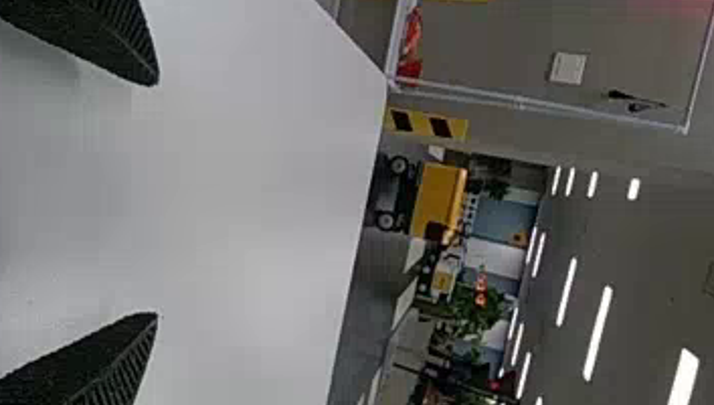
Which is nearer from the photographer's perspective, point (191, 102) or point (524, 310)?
point (191, 102)

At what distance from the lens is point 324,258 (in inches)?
19.45

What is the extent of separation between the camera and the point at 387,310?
232.57 inches

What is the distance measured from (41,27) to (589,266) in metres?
8.134

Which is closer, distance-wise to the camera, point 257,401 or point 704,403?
point 257,401

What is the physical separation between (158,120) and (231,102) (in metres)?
0.061

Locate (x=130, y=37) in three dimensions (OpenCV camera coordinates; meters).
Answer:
(-0.073, -0.053, 0.136)

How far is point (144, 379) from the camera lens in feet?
0.783

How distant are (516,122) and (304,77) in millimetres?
1838

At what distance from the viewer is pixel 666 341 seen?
4062 millimetres

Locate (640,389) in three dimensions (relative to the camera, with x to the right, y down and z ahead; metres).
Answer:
(2.731, 1.811, 4.360)

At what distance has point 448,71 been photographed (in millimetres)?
2081

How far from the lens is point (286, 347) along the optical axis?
43.7 cm

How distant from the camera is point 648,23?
1.832m

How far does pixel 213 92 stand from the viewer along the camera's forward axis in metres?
0.245

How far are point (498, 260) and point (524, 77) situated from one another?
10.564 meters

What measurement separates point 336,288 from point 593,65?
71.25 inches

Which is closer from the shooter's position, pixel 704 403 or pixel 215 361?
pixel 215 361

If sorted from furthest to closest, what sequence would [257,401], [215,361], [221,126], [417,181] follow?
[417,181] → [257,401] → [215,361] → [221,126]

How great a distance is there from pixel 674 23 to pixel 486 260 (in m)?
10.609

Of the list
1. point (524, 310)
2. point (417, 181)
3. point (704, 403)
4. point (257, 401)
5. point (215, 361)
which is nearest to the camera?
point (215, 361)

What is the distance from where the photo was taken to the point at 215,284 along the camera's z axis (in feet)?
0.949

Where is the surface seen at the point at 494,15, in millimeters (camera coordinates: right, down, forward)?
(625, -855, 2017)
